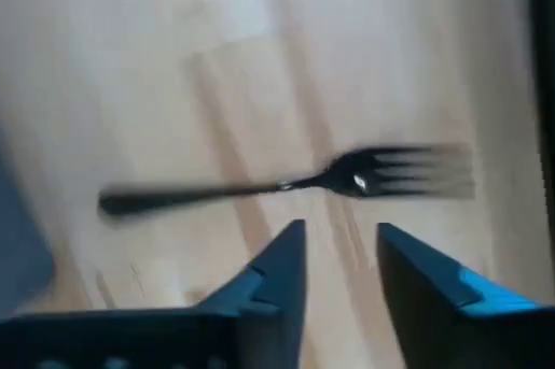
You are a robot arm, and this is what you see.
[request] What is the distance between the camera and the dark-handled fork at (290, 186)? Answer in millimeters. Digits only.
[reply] 163
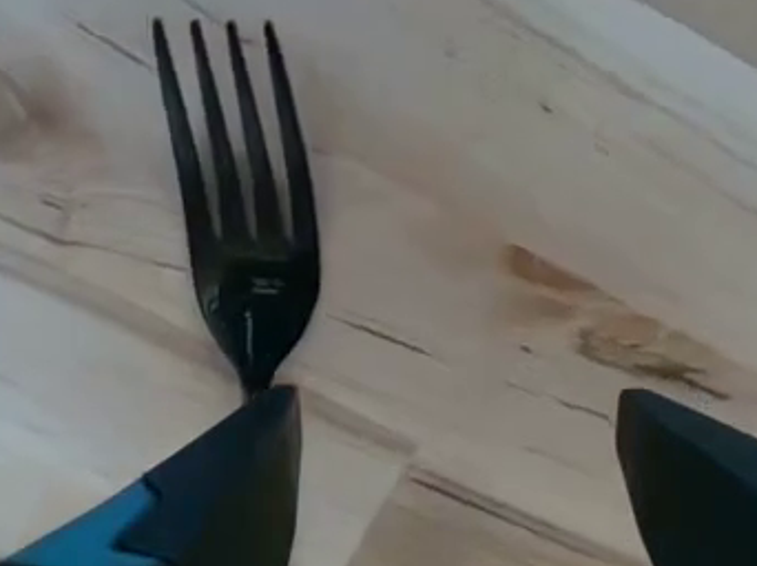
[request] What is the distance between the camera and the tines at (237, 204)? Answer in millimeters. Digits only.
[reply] 129
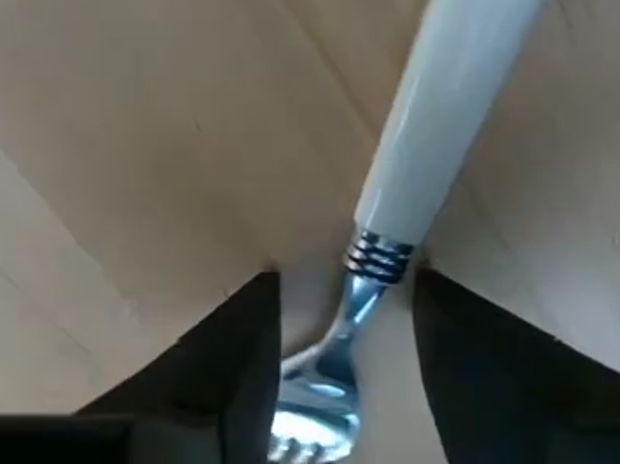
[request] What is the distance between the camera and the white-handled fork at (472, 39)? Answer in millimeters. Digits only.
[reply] 84
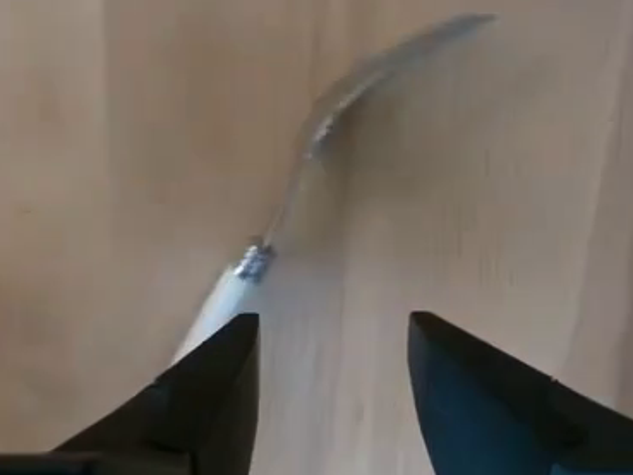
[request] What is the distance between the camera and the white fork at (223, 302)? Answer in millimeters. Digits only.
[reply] 158
